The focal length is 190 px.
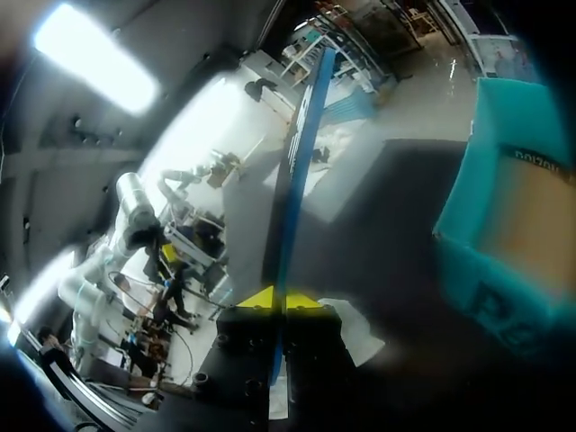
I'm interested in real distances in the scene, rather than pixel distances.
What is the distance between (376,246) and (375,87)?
3.399 m

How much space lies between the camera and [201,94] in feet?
11.806

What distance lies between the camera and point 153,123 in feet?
10.816

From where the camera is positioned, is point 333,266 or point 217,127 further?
point 217,127

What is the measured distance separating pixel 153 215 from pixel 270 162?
1024mm

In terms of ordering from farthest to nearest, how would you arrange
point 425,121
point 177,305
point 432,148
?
point 177,305, point 425,121, point 432,148

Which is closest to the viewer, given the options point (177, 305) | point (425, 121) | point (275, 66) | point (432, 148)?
point (432, 148)

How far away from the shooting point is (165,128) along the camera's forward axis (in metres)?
3.487

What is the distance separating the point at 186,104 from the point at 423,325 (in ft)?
16.547

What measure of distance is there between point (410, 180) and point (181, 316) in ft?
10.082

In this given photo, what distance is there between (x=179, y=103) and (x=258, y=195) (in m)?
4.213

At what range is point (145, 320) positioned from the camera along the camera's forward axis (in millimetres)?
3283

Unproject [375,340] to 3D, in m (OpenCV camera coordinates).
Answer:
(0.129, 0.169, 0.198)

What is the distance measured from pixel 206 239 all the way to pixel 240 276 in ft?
11.497

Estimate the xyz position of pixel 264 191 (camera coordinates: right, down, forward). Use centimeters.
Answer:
(-10.0, -14.6, 103.0)

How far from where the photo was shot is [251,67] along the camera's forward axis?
381.6 cm

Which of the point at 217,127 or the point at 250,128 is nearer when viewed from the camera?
the point at 217,127

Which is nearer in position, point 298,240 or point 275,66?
point 298,240

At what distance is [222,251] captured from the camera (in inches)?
95.43

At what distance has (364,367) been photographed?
19.0cm

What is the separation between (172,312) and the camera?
217.2cm

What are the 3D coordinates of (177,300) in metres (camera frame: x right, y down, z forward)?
(-1.597, 1.256, 2.394)

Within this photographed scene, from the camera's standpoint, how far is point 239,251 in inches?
31.08
